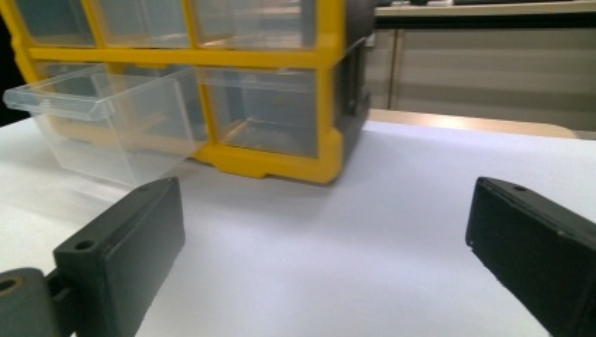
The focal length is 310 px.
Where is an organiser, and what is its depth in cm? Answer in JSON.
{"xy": [110, 117], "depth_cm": 21.7}
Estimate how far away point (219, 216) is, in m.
0.254
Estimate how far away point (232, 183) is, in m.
0.297
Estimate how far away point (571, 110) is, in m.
1.191
